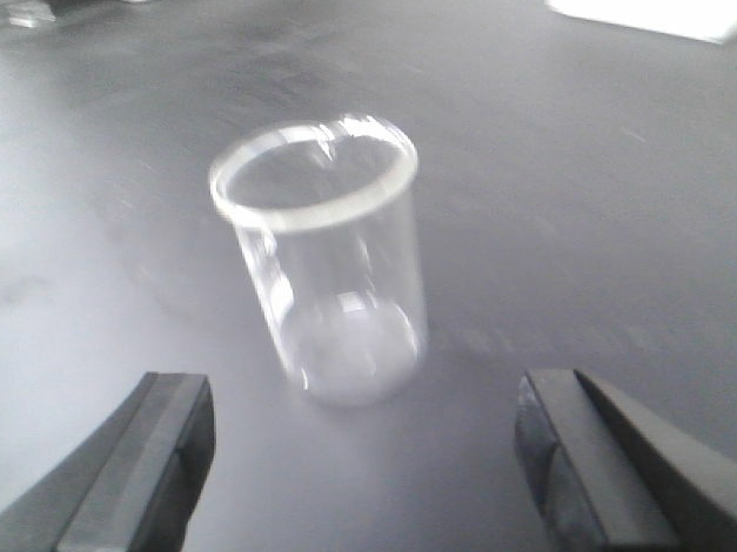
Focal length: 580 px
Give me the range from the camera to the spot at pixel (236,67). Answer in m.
It's 0.49 m away.
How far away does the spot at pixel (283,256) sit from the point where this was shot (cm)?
17 cm, roughly.
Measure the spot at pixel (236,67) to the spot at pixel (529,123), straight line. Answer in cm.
My estimate is 27 cm.
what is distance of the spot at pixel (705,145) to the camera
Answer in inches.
12 in, roughly.
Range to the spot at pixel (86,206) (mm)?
It's 325 mm away.
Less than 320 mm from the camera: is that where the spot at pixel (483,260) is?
Yes
